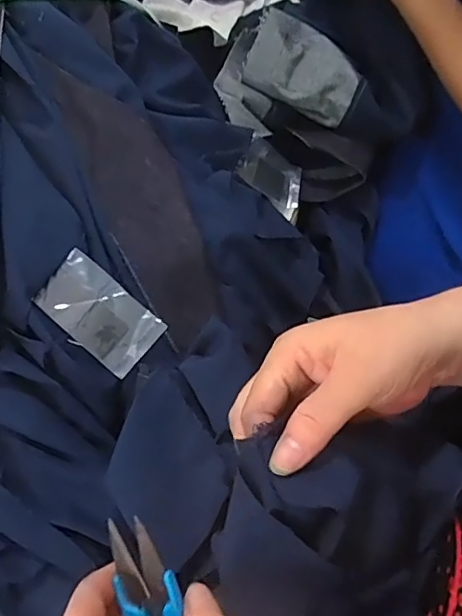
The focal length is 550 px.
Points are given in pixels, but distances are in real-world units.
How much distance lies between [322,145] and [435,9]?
0.516 feet

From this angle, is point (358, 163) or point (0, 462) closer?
point (0, 462)

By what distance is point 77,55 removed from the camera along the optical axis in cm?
46.6

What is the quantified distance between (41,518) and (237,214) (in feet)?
0.95

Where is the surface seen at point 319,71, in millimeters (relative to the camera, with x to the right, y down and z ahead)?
(90, -242, 555)

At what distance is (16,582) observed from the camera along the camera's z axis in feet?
1.25

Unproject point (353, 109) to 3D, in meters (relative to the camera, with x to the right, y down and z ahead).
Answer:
(0.125, -0.203, 0.556)

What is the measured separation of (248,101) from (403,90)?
0.16m

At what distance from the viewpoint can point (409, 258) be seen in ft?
2.00

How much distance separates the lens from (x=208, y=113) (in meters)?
0.52

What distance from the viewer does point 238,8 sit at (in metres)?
0.81

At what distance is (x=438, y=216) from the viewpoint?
59.1 centimetres

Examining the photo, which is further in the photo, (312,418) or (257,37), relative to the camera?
(257,37)

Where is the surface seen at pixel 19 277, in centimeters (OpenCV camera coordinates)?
(-15.8, -2.3, 40.6)

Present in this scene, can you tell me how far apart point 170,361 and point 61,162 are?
178 mm

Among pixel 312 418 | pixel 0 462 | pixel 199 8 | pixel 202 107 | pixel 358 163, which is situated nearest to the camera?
pixel 312 418

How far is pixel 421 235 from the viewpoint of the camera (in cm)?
60.1

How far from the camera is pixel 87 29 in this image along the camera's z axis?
0.48 metres

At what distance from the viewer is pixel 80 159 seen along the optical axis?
17.08 inches

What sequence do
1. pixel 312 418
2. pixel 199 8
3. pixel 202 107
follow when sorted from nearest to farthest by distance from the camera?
pixel 312 418
pixel 202 107
pixel 199 8

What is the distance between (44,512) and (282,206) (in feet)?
1.22

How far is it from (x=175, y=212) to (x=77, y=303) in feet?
0.36

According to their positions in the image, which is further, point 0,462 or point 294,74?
point 294,74
